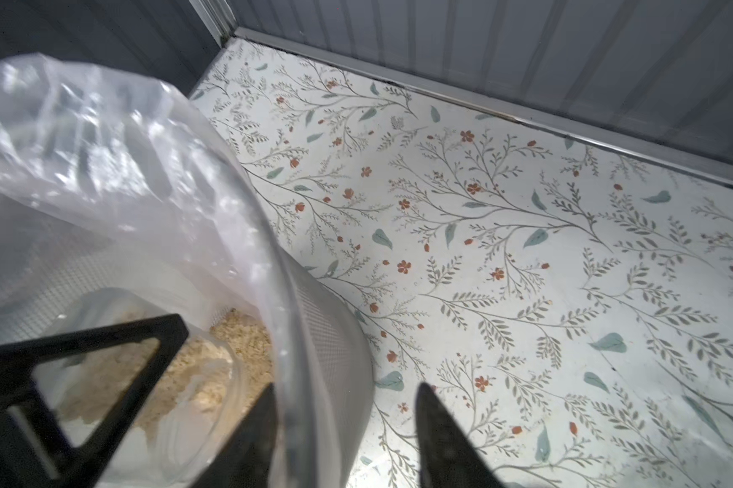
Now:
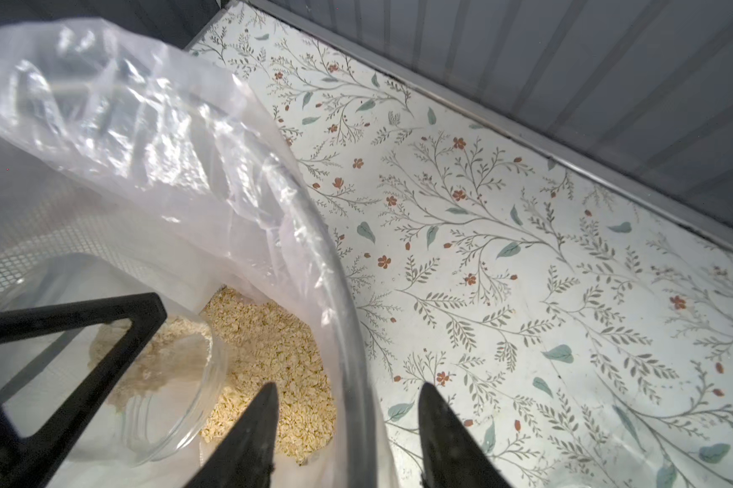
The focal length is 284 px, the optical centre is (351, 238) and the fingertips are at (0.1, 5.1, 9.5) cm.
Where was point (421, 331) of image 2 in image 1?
[452, 334]
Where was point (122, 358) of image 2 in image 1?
[154, 371]
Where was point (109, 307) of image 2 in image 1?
[138, 327]
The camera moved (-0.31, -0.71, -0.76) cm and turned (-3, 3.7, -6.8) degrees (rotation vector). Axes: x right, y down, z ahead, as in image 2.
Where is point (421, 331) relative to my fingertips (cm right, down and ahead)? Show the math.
In image 1: (452, 334)
Lens distortion: small
With the camera's turn undone = (452, 334) rotated by (3, -3.7, 6.8) degrees = (420, 326)
Disparity in y = 326 - 331 = -5 px, too small to triangulate
Estimated depth ≈ 34.2 cm
Right of the camera ≈ 8.4 cm
Down from the camera ≈ 10.4 cm
From the fingertips = (right, down, depth) - fingertips = (8.4, 10.4, 34.2) - (0.1, 5.1, 9.5) = (8.3, 5.3, 24.7) cm
Between the fingers? no
